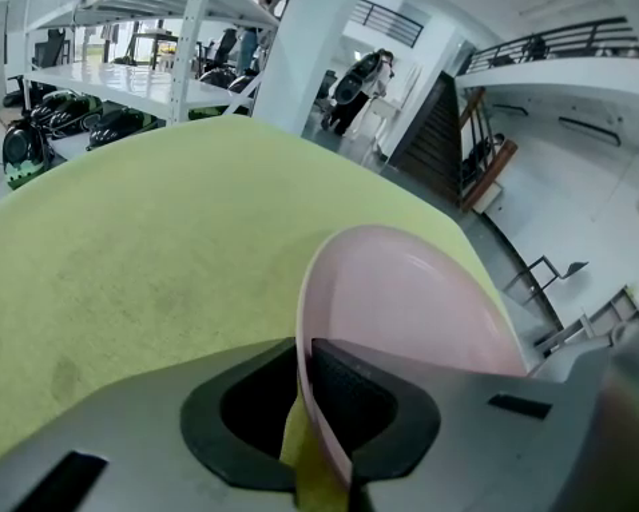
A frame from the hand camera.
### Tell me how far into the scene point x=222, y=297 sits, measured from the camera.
~12.4 cm

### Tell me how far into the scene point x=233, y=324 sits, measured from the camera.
~11.6 cm

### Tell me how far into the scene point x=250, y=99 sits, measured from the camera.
~80.5 cm

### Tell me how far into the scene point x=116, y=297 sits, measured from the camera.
~8.8 cm

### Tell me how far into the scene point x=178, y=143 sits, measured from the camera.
~21.5 cm

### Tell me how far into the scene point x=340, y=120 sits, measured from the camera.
~285.7 cm

